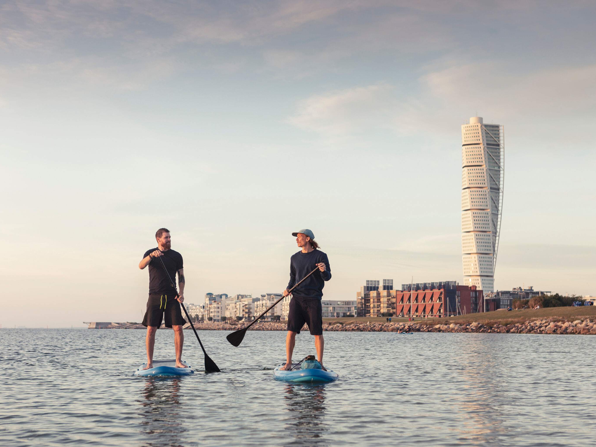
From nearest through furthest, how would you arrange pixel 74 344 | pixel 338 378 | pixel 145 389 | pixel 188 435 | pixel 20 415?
pixel 188 435 < pixel 20 415 < pixel 145 389 < pixel 338 378 < pixel 74 344

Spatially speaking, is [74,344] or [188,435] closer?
[188,435]

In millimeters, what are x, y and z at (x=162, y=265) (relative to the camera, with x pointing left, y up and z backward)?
(2868, -886, -13281)

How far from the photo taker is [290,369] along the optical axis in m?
13.9

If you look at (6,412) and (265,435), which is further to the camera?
(6,412)

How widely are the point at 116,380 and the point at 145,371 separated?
3.10ft

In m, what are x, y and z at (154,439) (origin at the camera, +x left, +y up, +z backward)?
(1.70, -2.56, -7.45)

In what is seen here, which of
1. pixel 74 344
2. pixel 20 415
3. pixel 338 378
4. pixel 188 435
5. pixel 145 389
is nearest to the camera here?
pixel 188 435

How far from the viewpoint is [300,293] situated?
13.1 m

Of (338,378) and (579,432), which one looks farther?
(338,378)

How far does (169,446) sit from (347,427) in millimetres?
2510

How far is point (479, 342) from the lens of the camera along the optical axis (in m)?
50.3

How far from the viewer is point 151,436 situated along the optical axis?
300 inches

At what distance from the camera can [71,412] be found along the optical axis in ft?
32.4

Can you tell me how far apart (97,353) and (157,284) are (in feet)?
66.3

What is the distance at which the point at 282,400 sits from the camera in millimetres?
10807

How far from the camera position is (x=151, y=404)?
10322mm

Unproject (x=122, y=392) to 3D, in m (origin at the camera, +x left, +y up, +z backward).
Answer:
(3.42, -3.28, -12.22)

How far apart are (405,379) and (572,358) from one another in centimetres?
1394

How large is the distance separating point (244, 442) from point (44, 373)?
491 inches

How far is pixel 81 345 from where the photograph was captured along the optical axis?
157ft

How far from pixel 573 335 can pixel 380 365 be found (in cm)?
6161

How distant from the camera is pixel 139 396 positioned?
37.5ft
